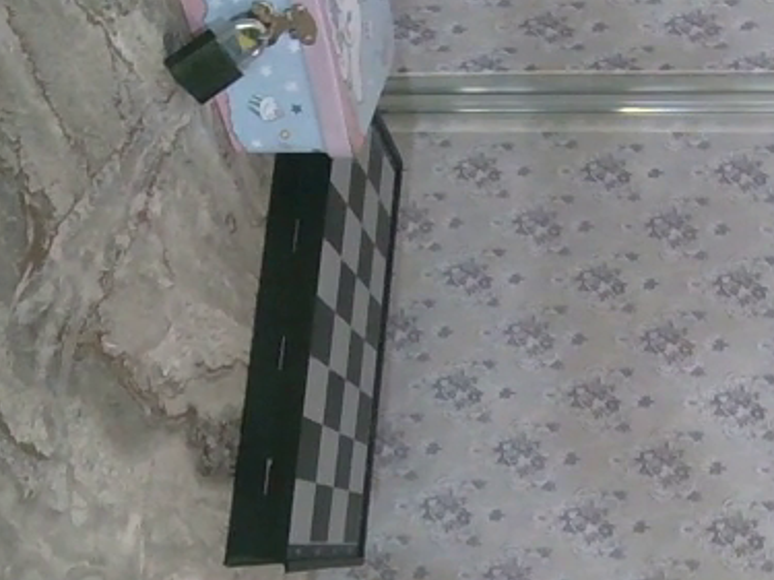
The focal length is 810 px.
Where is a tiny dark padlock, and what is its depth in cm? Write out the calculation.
Location: (211, 62)
Edges: (179, 80), (307, 9)
Apparent span = sqrt((307 - 179)**2 + (80 - 9)**2) = 146 px
True span ~ 7.4 cm
Depth = focal length * true span / apparent span = 810 * 7.4 / 146 = 41.1 cm
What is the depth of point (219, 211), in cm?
47.2
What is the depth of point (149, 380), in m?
0.408
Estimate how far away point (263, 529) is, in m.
0.504
